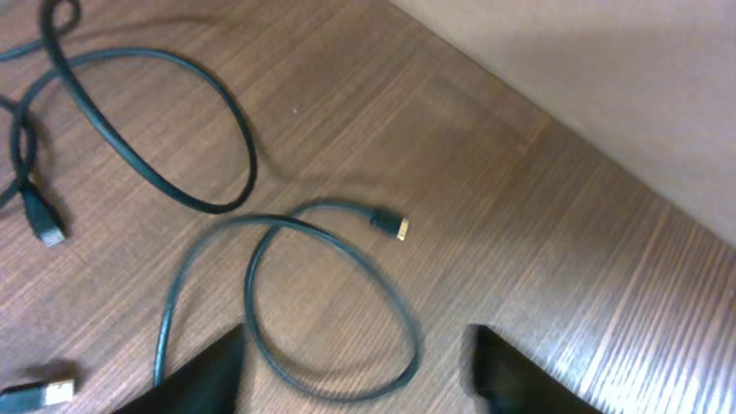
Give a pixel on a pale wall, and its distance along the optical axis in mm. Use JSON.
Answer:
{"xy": [598, 69], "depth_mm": 273}

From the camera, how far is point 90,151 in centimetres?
26.9

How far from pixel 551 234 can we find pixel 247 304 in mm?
234

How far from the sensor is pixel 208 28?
31.3 centimetres

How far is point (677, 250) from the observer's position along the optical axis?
0.303m

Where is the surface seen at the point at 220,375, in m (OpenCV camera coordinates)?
(-0.028, 0.033, 0.072)

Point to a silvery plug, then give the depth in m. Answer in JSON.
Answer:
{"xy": [396, 225], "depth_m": 0.275}

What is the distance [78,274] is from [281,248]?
132 mm

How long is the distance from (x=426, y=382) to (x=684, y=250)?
24.3cm

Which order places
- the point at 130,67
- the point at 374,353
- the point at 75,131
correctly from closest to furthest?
the point at 374,353 < the point at 75,131 < the point at 130,67

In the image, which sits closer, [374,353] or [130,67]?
[374,353]

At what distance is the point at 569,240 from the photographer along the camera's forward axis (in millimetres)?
294

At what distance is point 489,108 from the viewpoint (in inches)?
12.67

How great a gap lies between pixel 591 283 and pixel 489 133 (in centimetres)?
14.2

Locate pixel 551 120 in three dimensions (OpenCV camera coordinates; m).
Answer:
(0.165, -0.075, 0.327)

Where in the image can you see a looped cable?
(415, 343)

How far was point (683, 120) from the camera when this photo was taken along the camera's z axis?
264mm

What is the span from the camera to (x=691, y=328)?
28.4cm

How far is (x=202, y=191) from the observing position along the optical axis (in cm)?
27.0

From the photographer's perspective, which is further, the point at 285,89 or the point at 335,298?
the point at 285,89
